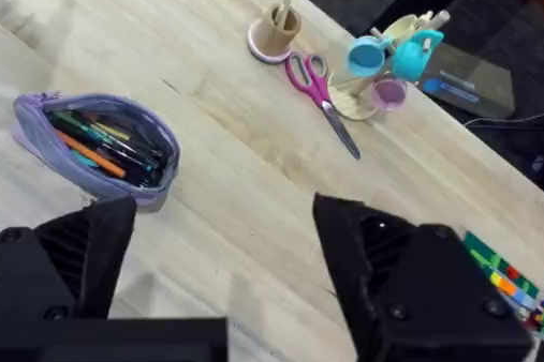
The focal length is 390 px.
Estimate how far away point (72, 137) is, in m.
0.500
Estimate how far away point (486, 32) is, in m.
2.105
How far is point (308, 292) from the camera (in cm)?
56.4
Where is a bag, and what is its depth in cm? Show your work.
Position in the image: (100, 148)
Endpoints: (15, 99), (173, 178)
Apparent span = sqrt((173 - 15)**2 + (178 - 99)**2) = 177 px
True span ~ 21.0 cm
Distance from the camera = focal length * true span / apparent span = 390 * 21.0 / 177 = 46.3 cm
